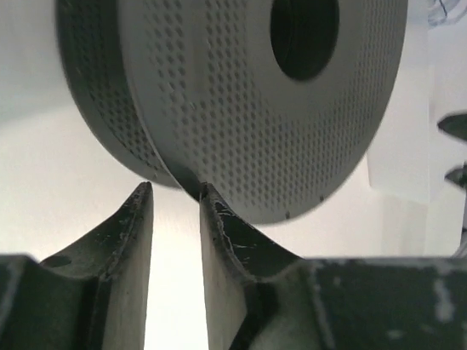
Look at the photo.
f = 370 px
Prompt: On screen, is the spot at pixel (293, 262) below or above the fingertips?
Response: Below.

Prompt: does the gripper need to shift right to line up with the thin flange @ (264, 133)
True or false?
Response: True.

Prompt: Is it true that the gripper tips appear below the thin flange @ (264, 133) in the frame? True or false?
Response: True.

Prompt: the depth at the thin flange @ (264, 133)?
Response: 16.6 centimeters.

